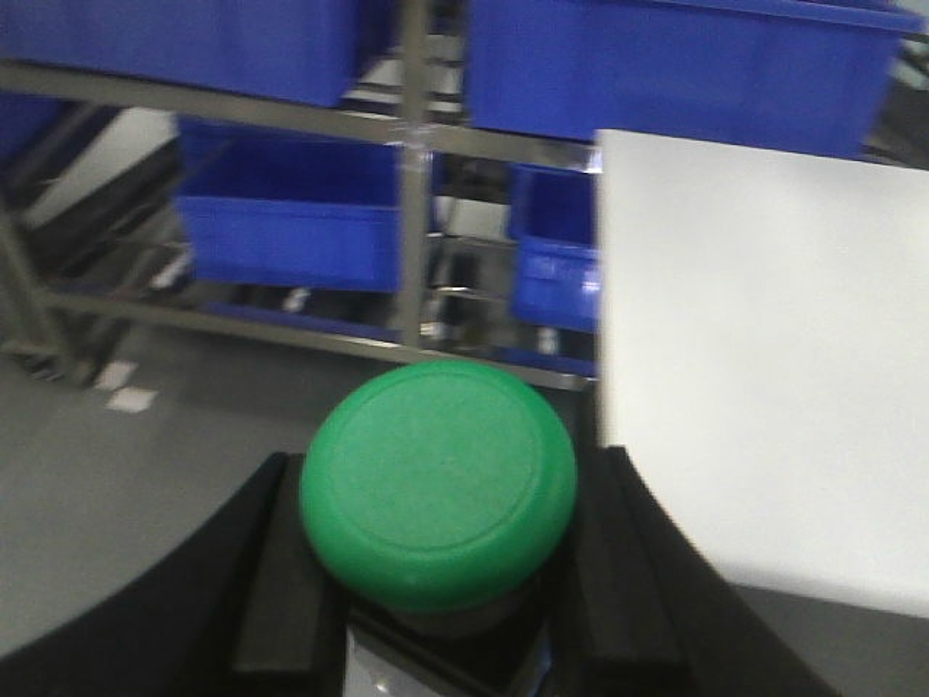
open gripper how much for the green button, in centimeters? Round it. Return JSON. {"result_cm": 4}
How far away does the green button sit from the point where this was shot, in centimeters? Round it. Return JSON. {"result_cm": 9}
